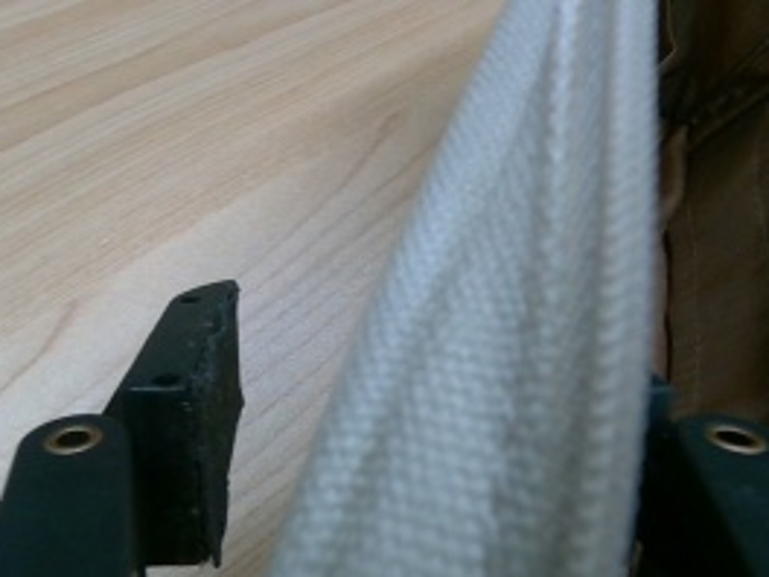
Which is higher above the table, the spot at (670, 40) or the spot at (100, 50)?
the spot at (670, 40)
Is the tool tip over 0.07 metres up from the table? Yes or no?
no
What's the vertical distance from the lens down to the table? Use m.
0.131 metres
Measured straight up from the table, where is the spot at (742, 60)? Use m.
0.039 metres
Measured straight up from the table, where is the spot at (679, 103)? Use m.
0.020 metres
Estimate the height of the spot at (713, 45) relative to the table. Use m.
0.037 metres
